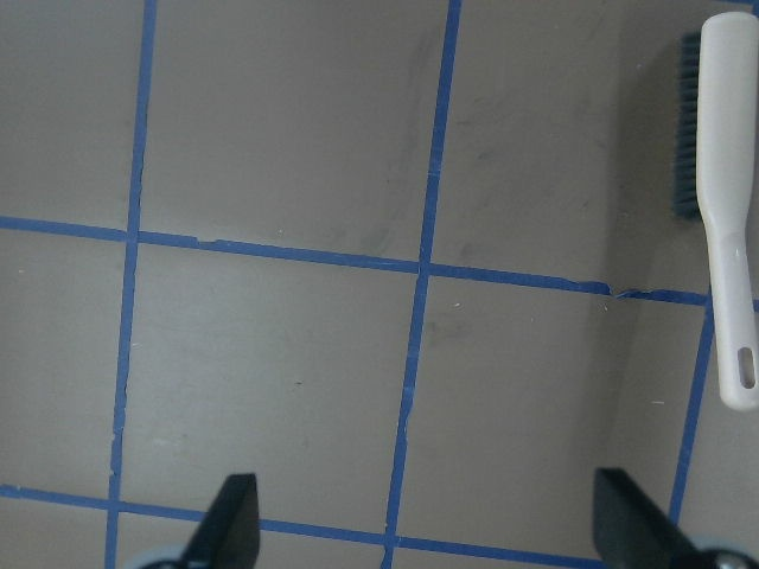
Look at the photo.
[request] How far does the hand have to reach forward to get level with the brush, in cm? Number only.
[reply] 23.9
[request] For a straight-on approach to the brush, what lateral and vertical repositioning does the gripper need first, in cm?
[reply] right 22.4, up 19.7
